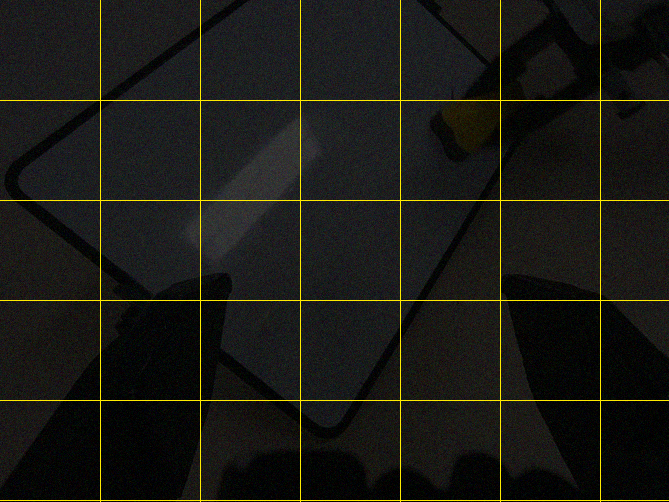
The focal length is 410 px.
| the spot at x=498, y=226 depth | 0.258 meters |
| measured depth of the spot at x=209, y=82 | 0.220 meters |
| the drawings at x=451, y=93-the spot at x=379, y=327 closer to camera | the spot at x=379, y=327 |
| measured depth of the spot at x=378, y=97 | 0.260 meters |
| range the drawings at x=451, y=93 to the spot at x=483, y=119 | 0.038 meters |
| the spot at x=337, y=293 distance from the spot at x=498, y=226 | 0.117 meters |
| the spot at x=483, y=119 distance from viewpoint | 0.259 meters |
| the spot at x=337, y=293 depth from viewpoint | 0.215 meters |
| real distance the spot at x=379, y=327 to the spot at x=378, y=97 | 0.144 meters |
